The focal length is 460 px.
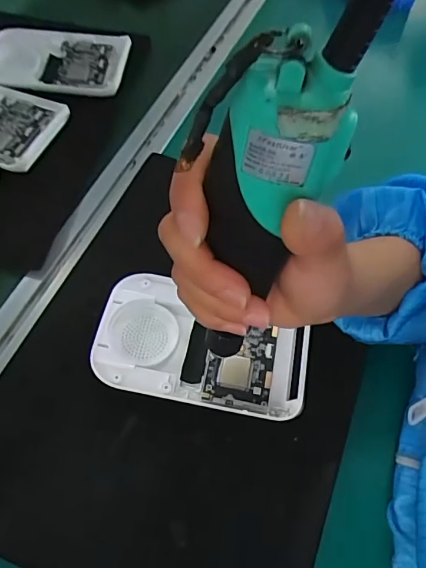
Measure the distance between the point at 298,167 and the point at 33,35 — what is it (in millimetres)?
481

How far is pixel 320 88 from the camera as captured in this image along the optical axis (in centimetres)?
14.3

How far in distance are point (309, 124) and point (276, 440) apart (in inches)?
9.34

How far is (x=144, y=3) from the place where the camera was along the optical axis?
62.3 centimetres

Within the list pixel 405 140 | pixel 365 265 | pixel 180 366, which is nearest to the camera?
pixel 365 265

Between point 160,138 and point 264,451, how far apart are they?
1.090ft

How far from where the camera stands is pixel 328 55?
141 millimetres

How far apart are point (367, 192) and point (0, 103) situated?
0.372 meters

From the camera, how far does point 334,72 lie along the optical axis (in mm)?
140

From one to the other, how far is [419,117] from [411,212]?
0.621 m

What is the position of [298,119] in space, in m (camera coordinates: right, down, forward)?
(0.026, -0.050, 0.142)

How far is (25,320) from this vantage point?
1.209 feet

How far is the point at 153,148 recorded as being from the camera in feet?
1.580

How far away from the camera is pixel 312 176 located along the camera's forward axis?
159 mm

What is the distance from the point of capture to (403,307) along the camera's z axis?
28.4 cm

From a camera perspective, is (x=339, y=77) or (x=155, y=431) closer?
(x=339, y=77)

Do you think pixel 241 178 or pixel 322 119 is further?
pixel 241 178

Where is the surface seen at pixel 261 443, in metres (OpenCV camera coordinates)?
(0.034, 0.113, 0.315)

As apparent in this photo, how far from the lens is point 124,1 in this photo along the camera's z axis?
612 millimetres

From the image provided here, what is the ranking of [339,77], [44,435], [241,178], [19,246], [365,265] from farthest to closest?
[19,246] > [44,435] > [365,265] > [241,178] > [339,77]

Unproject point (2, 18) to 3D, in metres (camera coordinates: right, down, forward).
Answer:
(-0.247, -0.311, 0.554)

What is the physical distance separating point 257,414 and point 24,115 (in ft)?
1.207

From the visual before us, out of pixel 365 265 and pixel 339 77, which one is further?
pixel 365 265
